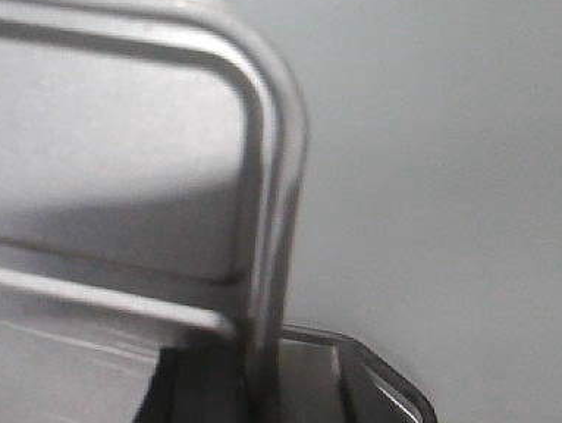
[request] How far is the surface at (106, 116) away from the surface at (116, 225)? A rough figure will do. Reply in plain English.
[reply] Straight-line distance, the surface at (106, 116) to the surface at (116, 225): 2 cm.
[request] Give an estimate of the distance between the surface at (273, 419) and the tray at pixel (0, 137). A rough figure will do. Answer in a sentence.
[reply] A straight line from the surface at (273, 419) to the tray at pixel (0, 137) would be 7 cm long.
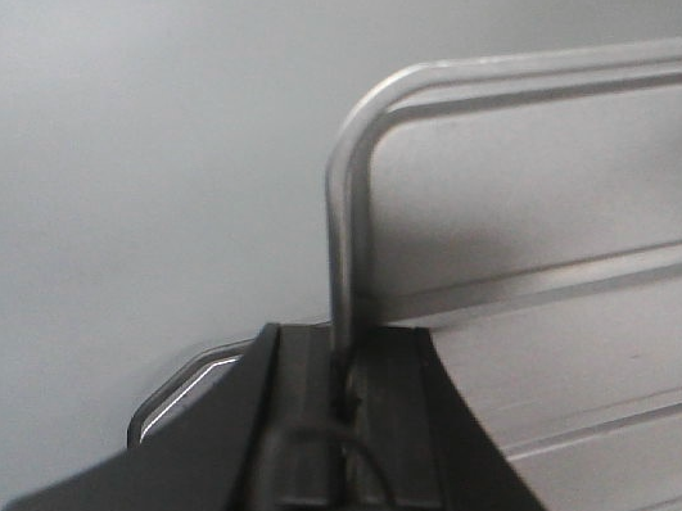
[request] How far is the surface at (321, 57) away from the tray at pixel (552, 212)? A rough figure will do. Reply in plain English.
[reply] Straight-line distance, the surface at (321, 57) to the tray at pixel (552, 212): 89 cm.
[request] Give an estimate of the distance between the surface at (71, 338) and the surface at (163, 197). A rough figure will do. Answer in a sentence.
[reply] A straight line from the surface at (71, 338) to the surface at (163, 197) would be 26 cm long.
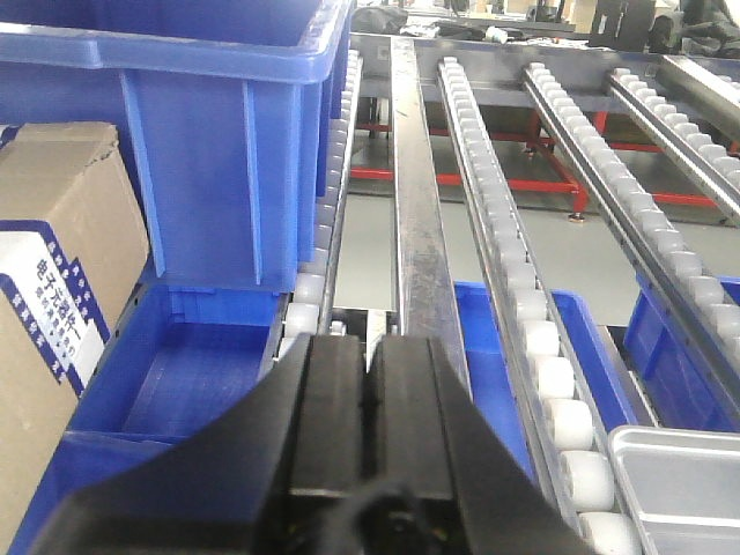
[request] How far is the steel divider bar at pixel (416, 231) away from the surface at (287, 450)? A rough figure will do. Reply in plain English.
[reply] Straight-line distance, the steel divider bar at pixel (416, 231) to the surface at (287, 450): 38 cm.
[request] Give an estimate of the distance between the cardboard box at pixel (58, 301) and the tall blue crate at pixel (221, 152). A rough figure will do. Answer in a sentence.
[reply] A straight line from the cardboard box at pixel (58, 301) to the tall blue crate at pixel (221, 152) would be 12 cm long.
